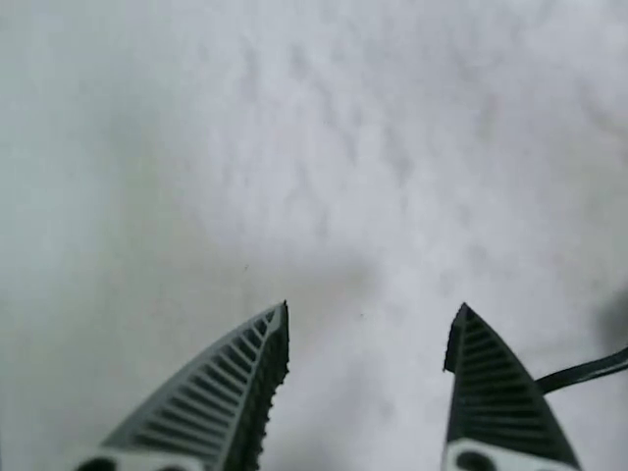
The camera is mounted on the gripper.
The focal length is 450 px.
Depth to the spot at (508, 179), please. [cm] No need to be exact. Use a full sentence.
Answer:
In camera coordinates, the spot at (508, 179) has a depth of 14 cm.
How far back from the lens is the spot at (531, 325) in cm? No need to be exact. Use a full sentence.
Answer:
Along the camera's viewing axis, the spot at (531, 325) is 14 cm out.
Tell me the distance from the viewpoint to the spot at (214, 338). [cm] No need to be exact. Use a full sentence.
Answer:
In camera coordinates, the spot at (214, 338) has a depth of 16 cm.
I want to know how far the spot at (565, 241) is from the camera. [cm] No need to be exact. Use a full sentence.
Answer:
Seen from the camera, the spot at (565, 241) lies at a depth of 14 cm.
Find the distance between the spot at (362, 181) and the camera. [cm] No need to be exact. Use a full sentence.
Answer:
The z-distance from the camera to the spot at (362, 181) is 15 cm.
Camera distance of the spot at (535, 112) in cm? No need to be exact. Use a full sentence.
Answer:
The spot at (535, 112) has a depth from the camera of 14 cm.
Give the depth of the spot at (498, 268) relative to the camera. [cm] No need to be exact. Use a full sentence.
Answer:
Relative to the camera, the spot at (498, 268) sits at a depth of 14 cm.
